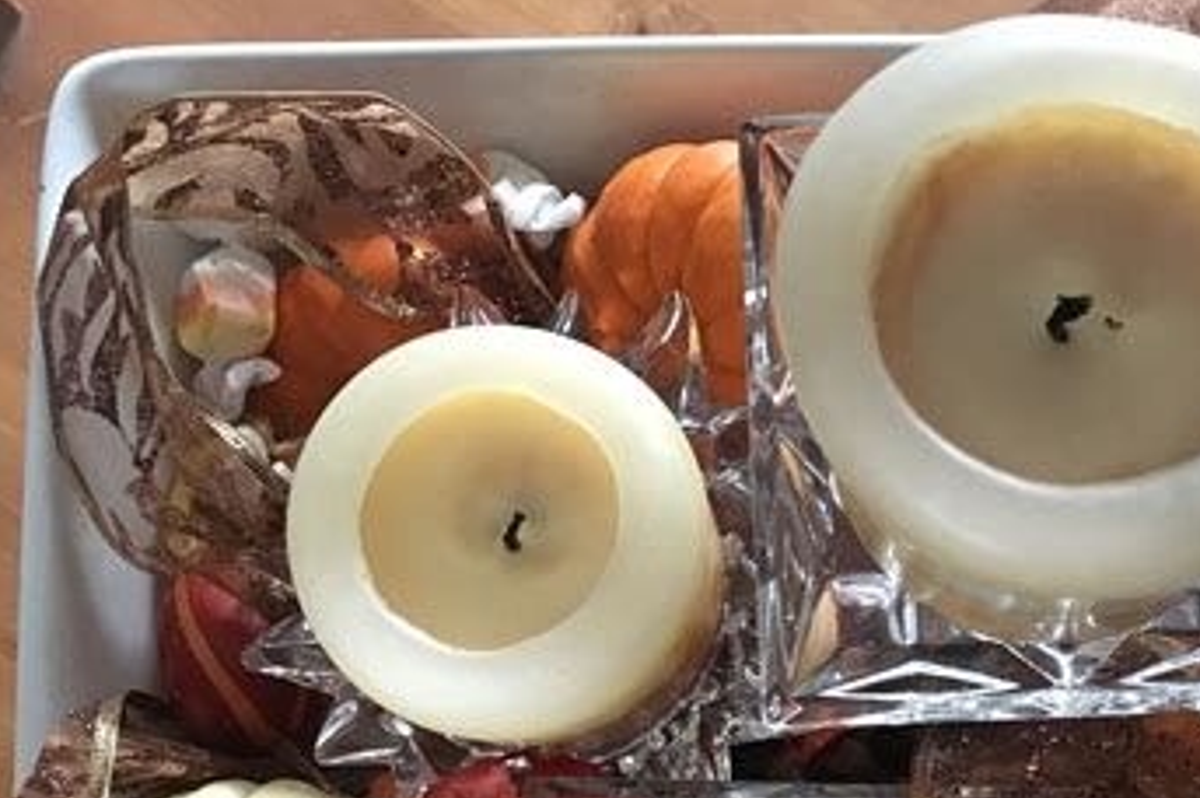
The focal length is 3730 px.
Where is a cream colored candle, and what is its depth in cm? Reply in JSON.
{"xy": [1082, 313], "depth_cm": 55.6}
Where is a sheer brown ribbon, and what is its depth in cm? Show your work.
Pixel: (264, 201)
Opposite edges: (75, 484), (411, 113)
Size in pixels = sqrt((411 - 75)^2 + (484 - 113)^2) = 501 px
Physical size: about 9.5 cm
Depth = focal length * physical size / size in pixels = 3730 * 9.5 / 501 = 70.7 cm
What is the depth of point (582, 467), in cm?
62.0
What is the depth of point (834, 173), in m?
0.557
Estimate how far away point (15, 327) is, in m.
0.818
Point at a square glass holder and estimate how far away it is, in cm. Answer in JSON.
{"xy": [1079, 652], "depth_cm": 62.3}
